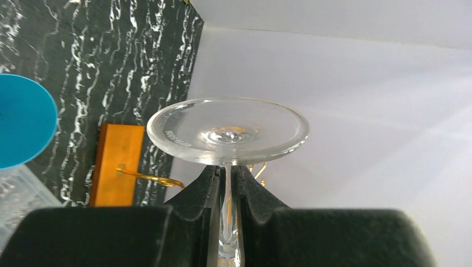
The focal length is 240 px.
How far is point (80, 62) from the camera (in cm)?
43.1
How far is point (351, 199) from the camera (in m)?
0.689
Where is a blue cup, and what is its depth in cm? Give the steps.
Location: (28, 108)
Edge pixels: (28, 79), (28, 161)
Apparent span = 161 − 79 = 82 px
True span ≈ 7.6 cm
Distance from the camera = focal length × true span / apparent span = 240 × 7.6 / 82 = 22.2 cm
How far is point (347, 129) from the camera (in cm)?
71.4
